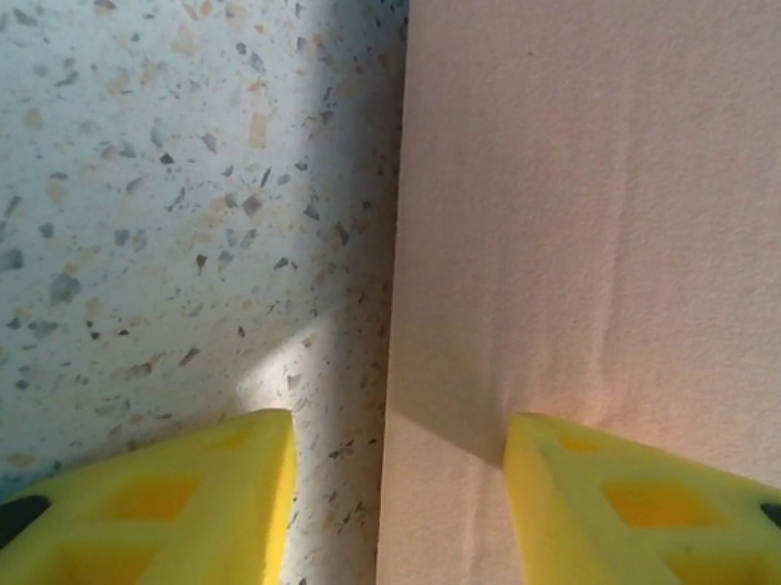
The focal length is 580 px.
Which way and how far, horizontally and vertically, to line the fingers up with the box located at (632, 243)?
Right by 32mm, up by 34mm

